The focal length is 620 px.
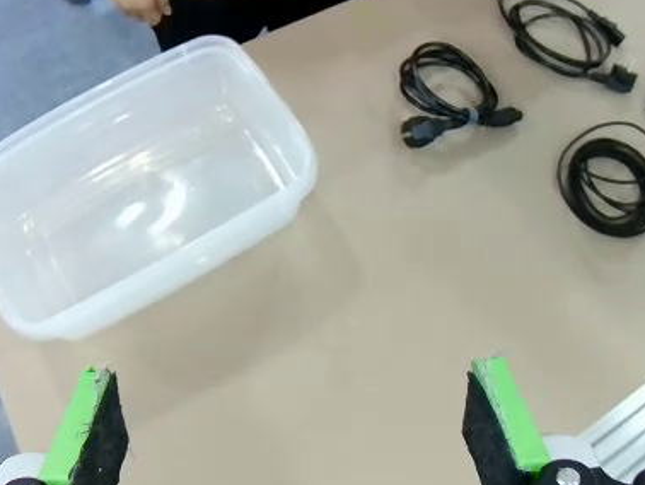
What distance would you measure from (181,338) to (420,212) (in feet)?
0.952

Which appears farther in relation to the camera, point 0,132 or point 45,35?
point 45,35

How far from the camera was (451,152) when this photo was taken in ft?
2.309

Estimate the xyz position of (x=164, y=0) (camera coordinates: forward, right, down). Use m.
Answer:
(0.804, -0.220, -0.338)

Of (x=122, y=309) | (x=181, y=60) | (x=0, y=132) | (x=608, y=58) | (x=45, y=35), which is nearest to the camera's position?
(x=122, y=309)

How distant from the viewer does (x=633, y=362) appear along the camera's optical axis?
0.613m

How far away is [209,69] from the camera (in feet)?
2.098

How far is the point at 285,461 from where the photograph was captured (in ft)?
1.898

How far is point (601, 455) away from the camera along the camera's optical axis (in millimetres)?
713

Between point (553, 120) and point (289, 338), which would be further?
point (553, 120)

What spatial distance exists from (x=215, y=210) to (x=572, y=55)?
0.511m

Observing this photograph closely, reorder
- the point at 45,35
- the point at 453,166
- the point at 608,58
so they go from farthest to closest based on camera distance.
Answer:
the point at 45,35
the point at 608,58
the point at 453,166

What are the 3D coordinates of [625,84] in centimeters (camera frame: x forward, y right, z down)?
(72.5, 39.7, -20.2)

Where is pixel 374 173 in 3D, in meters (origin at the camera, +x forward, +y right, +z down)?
(0.694, 0.059, -0.078)

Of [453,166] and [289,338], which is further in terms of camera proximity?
[453,166]

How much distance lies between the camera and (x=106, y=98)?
1.988 feet

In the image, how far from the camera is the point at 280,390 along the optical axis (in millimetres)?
605

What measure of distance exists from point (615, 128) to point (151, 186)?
573mm

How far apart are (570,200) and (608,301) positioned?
124 mm

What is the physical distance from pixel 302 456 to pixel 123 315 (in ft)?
0.749

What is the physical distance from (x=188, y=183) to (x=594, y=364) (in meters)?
0.487

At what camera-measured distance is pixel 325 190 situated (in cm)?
68.5

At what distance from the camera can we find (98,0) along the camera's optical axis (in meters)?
1.953
